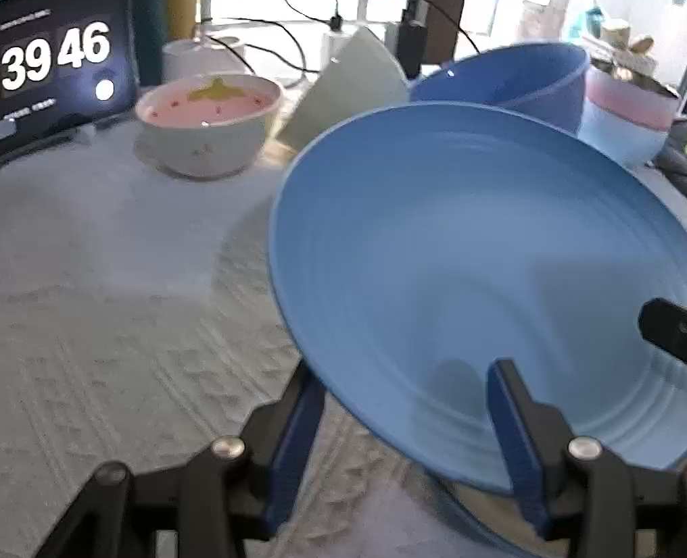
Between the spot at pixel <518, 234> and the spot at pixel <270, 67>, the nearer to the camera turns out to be the spot at pixel <518, 234>.
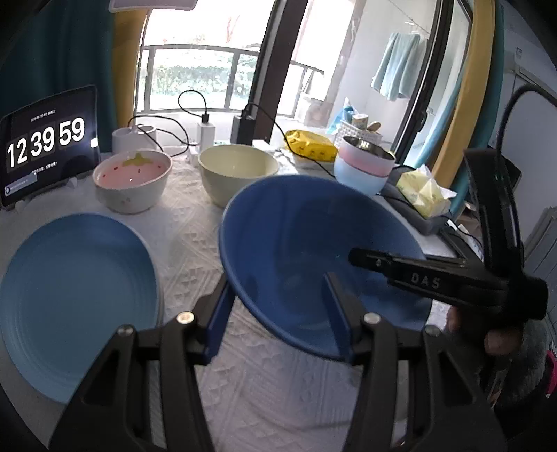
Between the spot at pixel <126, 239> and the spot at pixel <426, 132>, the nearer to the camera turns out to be the spot at pixel <126, 239>.
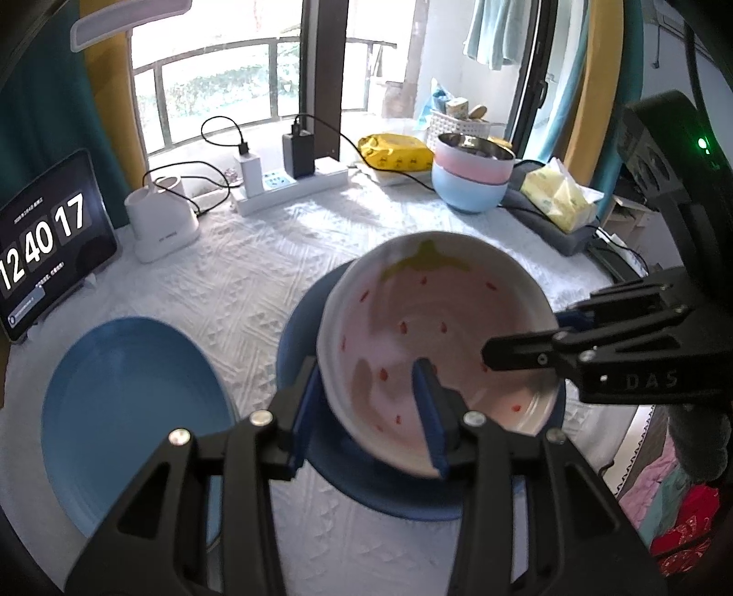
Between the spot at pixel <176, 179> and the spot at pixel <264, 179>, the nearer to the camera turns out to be the spot at pixel <176, 179>.
